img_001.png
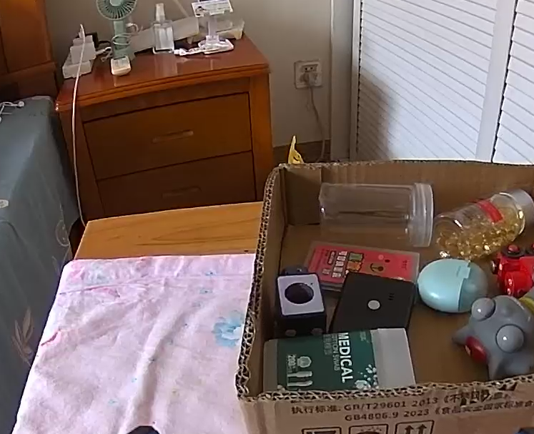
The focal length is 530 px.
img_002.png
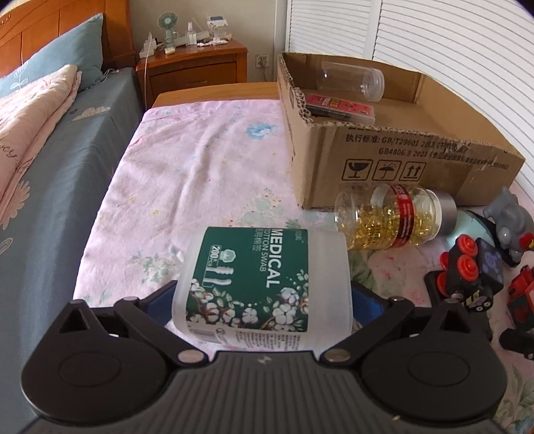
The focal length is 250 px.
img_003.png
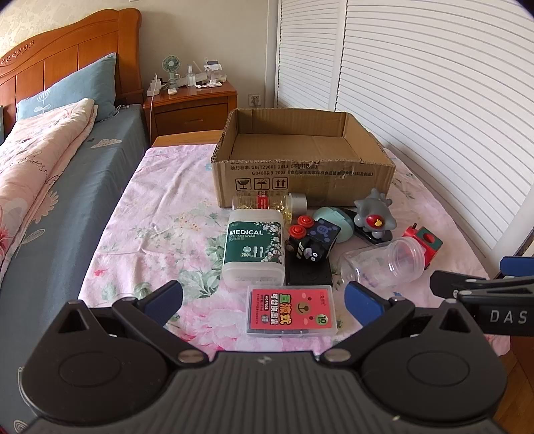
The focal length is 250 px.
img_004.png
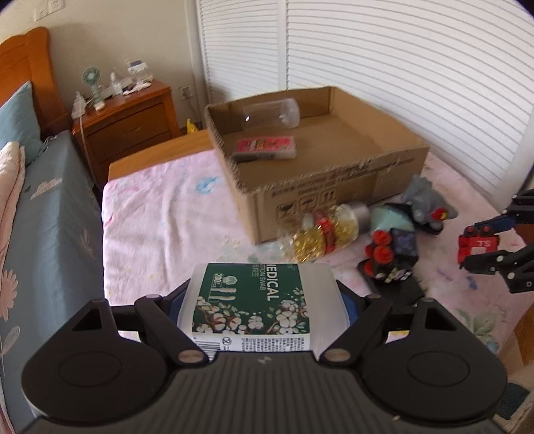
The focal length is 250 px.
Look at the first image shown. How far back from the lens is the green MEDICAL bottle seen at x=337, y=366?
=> ~28.1 centimetres.
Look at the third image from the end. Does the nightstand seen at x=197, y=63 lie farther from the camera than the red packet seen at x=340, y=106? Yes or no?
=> Yes.
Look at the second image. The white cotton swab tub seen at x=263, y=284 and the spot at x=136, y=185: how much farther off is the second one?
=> ~11.4 centimetres.
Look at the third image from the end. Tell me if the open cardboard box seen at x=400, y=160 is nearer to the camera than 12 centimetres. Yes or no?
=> No.
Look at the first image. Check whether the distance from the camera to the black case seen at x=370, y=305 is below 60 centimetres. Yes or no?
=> Yes.
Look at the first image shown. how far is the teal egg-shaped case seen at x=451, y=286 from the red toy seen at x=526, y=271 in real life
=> ~5.9 centimetres.
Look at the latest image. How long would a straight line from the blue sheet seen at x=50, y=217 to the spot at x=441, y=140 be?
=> ~96.9 centimetres.
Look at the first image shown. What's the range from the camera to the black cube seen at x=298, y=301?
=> ~32.6 centimetres.
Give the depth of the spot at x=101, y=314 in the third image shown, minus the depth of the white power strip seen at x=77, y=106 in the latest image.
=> -73.9 centimetres.
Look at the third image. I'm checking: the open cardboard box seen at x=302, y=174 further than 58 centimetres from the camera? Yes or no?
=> No.
